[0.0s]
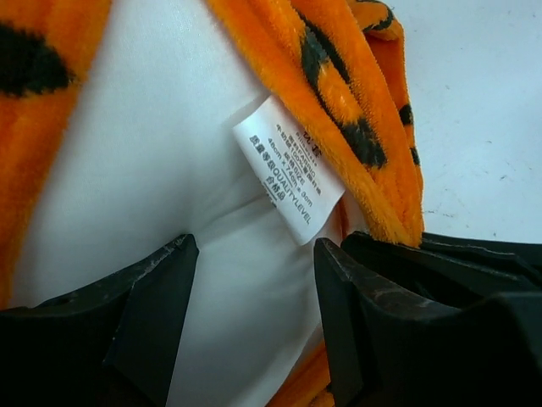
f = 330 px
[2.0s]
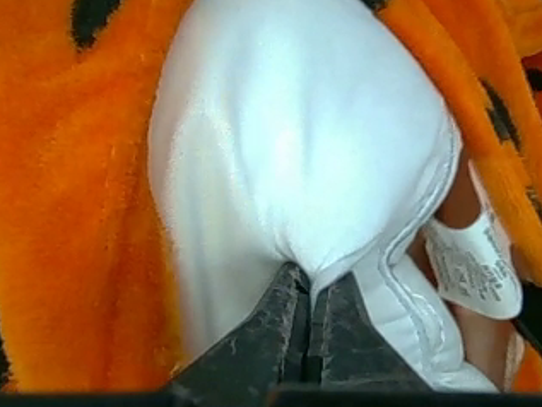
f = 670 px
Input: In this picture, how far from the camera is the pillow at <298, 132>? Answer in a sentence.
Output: I'd say 14.6 centimeters.
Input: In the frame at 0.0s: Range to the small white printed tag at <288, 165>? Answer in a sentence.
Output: Its depth is about 12.2 centimeters.
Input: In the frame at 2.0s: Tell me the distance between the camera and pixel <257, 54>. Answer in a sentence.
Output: It's 15.0 centimeters away.
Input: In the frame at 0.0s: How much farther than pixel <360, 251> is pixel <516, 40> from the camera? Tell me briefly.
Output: 15.2 centimeters behind.
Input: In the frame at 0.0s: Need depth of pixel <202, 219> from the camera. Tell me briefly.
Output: Roughly 13.6 centimeters.
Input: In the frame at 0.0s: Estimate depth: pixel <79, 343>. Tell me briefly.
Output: 6.1 centimeters.
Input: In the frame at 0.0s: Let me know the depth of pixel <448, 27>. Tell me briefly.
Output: Around 29.0 centimeters.
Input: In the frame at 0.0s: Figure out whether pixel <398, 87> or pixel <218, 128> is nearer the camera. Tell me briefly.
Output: Should be pixel <218, 128>.
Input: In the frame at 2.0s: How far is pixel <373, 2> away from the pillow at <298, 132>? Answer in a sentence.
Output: I'd say 4.6 centimeters.
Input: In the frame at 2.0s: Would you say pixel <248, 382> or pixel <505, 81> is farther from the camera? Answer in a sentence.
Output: Pixel <505, 81> is the farther one.
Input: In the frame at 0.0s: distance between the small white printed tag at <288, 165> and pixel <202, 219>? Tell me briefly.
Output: 4.2 centimeters
